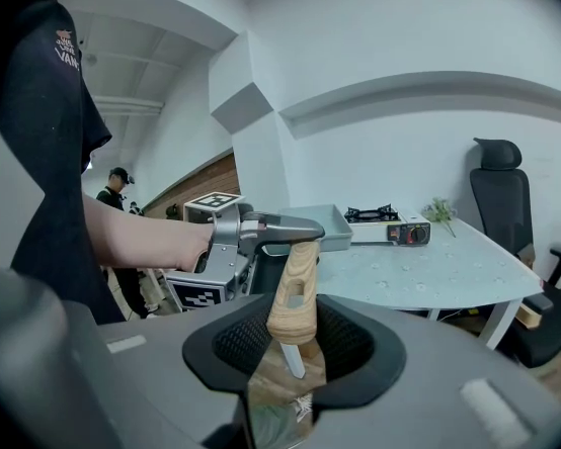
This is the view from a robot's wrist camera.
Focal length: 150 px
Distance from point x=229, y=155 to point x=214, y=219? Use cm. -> about 138.9 centimetres
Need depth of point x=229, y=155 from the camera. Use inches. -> about 52.5 inches
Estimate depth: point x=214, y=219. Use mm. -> about 168 millimetres
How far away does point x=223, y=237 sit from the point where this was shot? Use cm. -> about 16.1 centimetres
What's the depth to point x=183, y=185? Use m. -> about 1.976 metres
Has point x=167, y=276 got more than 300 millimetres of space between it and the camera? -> no
